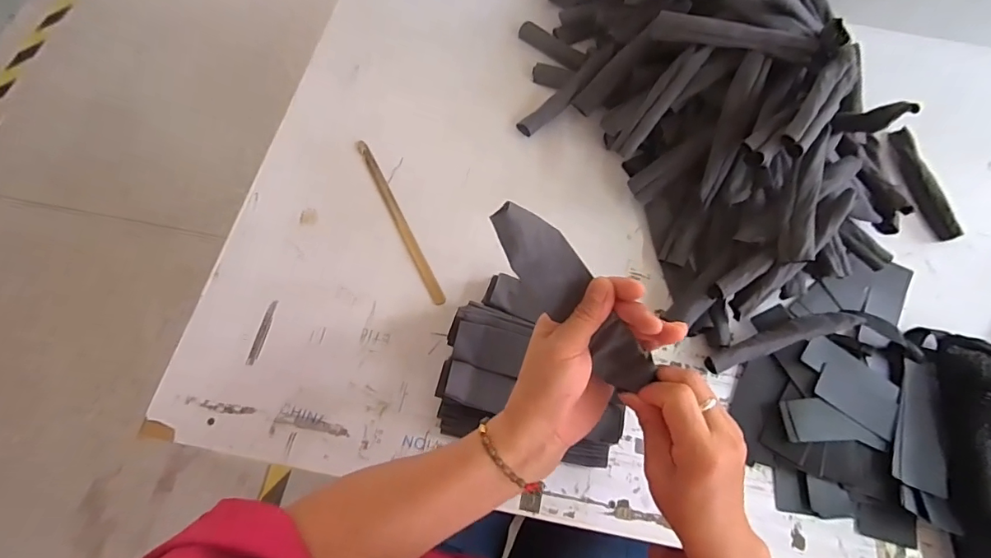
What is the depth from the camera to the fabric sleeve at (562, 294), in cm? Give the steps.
Opposite edges: (502, 205), (636, 392)
Real span across the line of sight ≈ 16.7 cm
Apparent span = √((636 - 502)² + (392 - 205)²) = 230 px
Focal length ≈ 480 px
Distance = focal length · real span / apparent span = 480 · 16.7 / 230 = 34.9 cm
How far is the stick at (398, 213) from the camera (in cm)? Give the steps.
Opposite edges: (359, 140), (442, 304)
Real span across the line of sight ≈ 24.7 cm
Apparent span = √((442 - 359)² + (304 - 140)²) = 184 px
Distance = focal length · real span / apparent span = 480 · 24.7 / 184 = 64.4 cm
